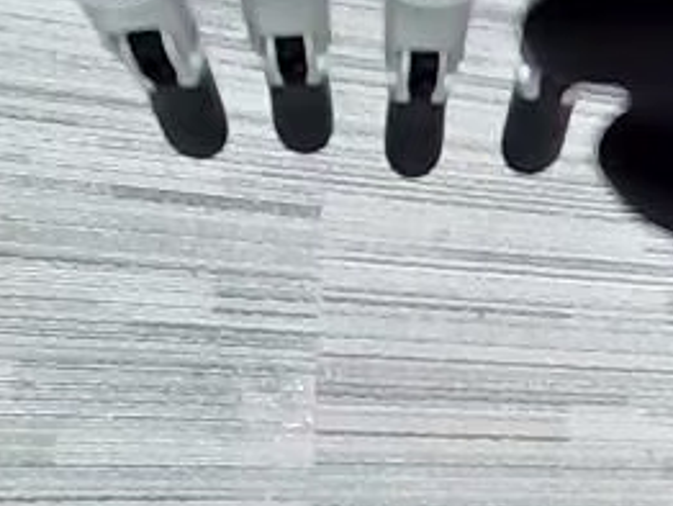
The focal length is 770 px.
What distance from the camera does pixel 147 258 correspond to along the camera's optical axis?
23.64 inches

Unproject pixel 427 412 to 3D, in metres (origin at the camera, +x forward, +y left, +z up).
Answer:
(0.601, -0.073, -0.126)

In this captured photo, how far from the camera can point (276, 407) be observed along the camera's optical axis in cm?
58.6

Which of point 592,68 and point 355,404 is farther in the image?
point 355,404

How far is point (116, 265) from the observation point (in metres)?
0.596

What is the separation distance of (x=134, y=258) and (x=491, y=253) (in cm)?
28.4

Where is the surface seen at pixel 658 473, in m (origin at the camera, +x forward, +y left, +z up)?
(0.615, -0.268, -0.184)

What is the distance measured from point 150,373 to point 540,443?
1.013ft

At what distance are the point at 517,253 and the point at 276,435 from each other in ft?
0.820

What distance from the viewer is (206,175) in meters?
0.623

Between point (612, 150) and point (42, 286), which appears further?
point (42, 286)

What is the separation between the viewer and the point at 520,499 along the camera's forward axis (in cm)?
59.4

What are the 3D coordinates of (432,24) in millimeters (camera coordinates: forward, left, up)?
(130, -16, 38)

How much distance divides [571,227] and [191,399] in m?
0.347

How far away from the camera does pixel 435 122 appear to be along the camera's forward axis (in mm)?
167

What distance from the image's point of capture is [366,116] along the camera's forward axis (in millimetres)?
658

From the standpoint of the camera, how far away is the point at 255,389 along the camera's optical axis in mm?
587

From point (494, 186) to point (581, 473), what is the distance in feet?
0.822

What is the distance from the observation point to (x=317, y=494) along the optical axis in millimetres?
574

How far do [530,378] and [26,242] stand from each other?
0.399m

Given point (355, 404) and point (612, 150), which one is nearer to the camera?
point (612, 150)
